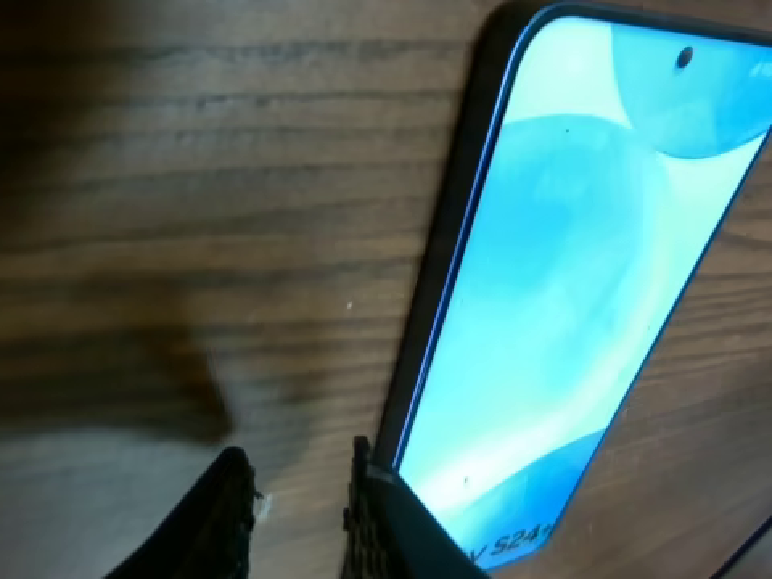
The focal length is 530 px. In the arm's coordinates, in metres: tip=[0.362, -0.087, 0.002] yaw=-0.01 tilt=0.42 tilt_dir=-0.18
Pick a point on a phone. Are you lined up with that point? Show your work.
Phone: at (624, 103)
Going straight down, the gripper lands at: (279, 426)
Offset right in the picture ≈ 0.059 m
Offset up in the picture ≈ 0.061 m
Picture right, in the arm's axes = (cos(yaw), sin(yaw)) = (cos(-0.01), sin(-0.01)) = (1.000, -0.010)
Picture up, in the arm's axes = (-sin(yaw), cos(yaw)) = (0.010, 1.000)
Move = offset right × picture right + offset up × picture up = 0.059 × (1.000, -0.010) + 0.061 × (0.010, 1.000) = (0.060, 0.060) m
Target = tip + move = (0.362, -0.087) + (0.060, 0.060) = (0.422, -0.027) m
Length of the move = √(0.060² + 0.060²) = 0.085 m
Lined up (within 0.02 m)? 0.085 ≥ 0.02, so no
